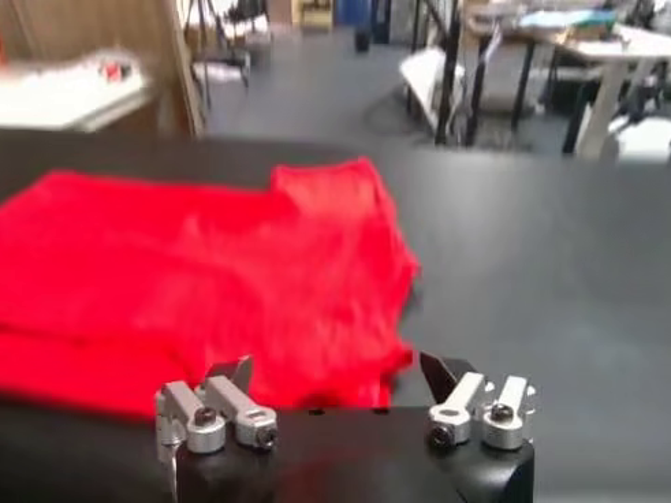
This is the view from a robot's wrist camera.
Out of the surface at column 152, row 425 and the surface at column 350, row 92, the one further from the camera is the surface at column 350, row 92.
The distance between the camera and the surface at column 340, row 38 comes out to 6.51 meters.
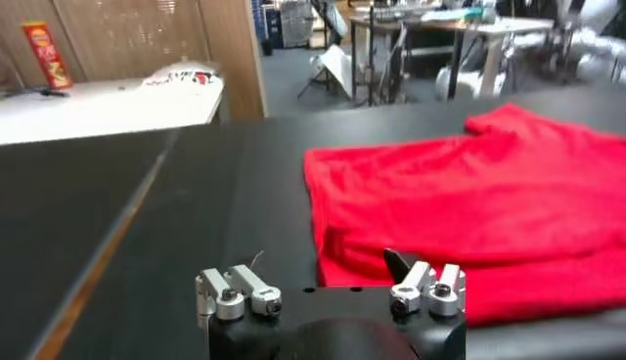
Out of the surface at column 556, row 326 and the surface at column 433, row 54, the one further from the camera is the surface at column 433, row 54.
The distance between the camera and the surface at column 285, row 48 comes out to 6.22 meters.
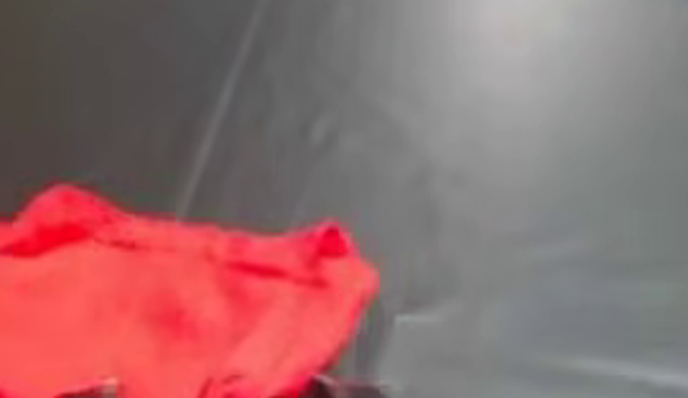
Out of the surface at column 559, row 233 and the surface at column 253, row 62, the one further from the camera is the surface at column 253, row 62.
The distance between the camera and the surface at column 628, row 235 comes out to 0.39 meters.
